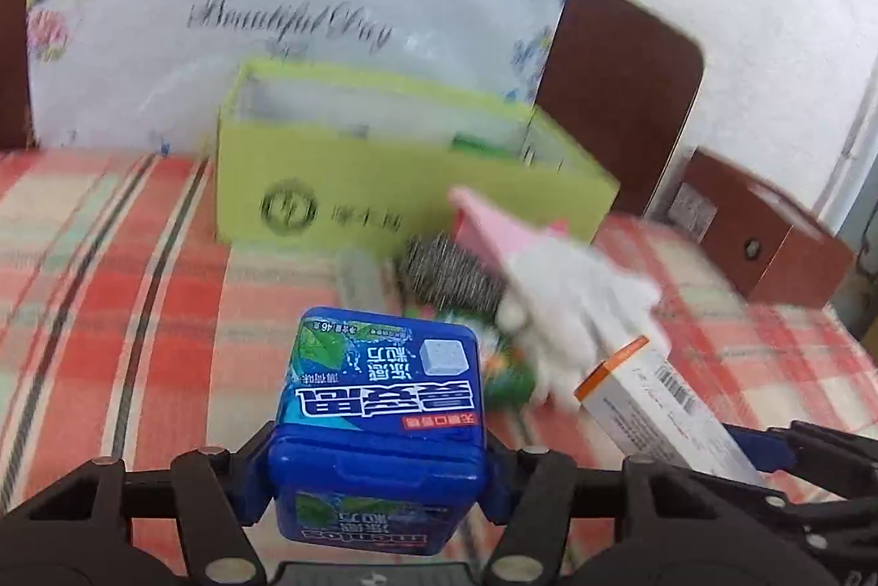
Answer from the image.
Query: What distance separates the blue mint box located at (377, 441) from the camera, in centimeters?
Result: Roughly 11.5 cm
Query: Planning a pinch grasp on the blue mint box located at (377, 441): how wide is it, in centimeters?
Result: Roughly 5.2 cm
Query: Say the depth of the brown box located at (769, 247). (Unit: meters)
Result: Roughly 0.393 m
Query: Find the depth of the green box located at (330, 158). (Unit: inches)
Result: Roughly 10.8 in
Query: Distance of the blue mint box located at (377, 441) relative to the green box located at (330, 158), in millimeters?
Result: Roughly 202 mm
